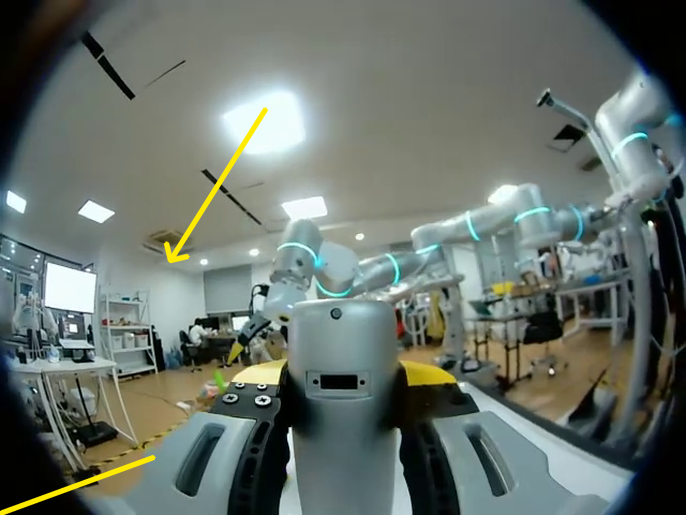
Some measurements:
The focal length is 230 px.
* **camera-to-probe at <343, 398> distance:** 8 cm
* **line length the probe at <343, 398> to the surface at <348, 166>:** 272 cm
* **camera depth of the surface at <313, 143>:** 202 cm
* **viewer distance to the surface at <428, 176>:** 288 cm
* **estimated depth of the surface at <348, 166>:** 251 cm
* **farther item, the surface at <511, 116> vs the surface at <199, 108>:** The surface at <511, 116>
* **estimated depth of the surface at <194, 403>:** 195 cm
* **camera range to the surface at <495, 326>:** 314 cm
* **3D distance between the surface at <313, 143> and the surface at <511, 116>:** 218 cm
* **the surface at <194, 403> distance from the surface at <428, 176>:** 434 cm
